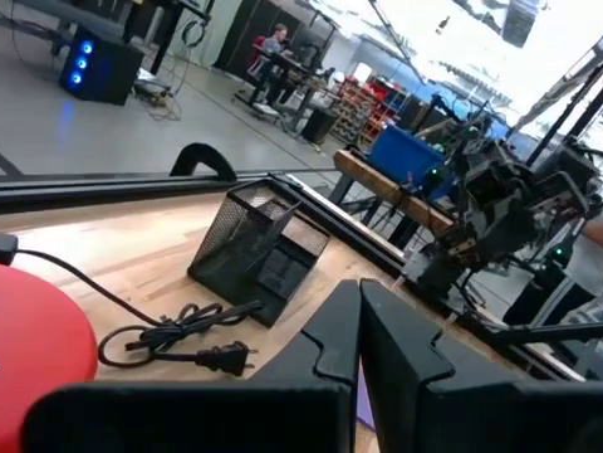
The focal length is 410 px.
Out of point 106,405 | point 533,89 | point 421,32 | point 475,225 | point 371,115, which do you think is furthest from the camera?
point 371,115

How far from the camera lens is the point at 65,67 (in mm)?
3367

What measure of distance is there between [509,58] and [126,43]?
3.77m

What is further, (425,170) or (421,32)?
(421,32)

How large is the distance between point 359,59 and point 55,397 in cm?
537.6

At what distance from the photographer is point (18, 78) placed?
10.040ft

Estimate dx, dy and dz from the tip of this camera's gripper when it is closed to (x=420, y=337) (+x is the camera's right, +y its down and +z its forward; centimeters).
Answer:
(0.4, 0.0, -3.8)

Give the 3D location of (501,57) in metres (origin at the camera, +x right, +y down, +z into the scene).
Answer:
(2.175, -1.832, 4.260)

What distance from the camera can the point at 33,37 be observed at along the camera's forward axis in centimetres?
379.2

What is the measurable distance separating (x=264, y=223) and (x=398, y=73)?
4.88 m

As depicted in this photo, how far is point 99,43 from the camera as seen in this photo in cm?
325.9

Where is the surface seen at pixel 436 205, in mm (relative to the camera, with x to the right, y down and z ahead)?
(621, -95, 1830)

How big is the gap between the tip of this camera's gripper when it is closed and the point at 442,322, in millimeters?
601

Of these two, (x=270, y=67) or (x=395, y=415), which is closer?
(x=395, y=415)

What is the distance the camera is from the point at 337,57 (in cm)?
506.5

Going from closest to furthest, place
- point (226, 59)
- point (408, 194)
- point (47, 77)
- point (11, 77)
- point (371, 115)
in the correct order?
point (408, 194) → point (11, 77) → point (47, 77) → point (371, 115) → point (226, 59)

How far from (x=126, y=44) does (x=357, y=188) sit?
249.6 cm

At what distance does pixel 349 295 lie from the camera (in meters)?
0.09

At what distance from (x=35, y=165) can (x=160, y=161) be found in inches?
38.78

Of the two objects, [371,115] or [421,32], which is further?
[371,115]

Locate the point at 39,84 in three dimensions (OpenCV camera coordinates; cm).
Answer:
(-196.7, -106.5, 318.2)

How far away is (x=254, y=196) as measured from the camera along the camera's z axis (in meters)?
0.49

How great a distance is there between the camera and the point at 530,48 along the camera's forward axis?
13.114 ft

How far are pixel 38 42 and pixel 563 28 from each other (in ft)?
15.81

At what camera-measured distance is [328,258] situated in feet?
2.12

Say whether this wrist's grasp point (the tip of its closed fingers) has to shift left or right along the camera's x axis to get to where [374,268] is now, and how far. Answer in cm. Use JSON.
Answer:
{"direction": "right", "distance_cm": 11.4}

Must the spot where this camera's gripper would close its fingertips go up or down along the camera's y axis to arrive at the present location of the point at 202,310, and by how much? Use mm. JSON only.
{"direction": "down", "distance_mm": 49}
